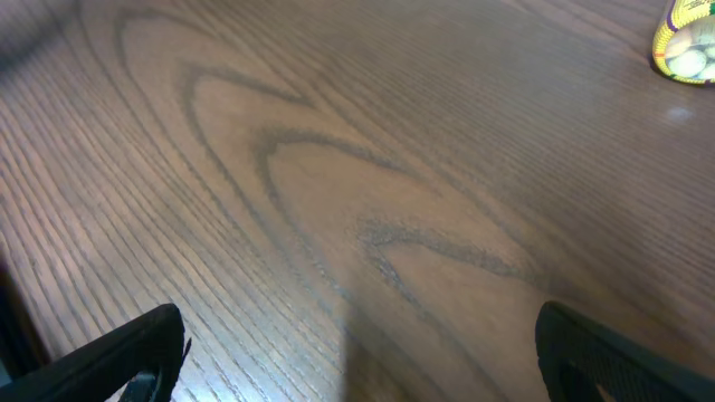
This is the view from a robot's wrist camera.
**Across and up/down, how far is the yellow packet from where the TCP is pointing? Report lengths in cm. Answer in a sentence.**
The offset is 20 cm right and 7 cm up.

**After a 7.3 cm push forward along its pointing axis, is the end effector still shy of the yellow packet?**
yes

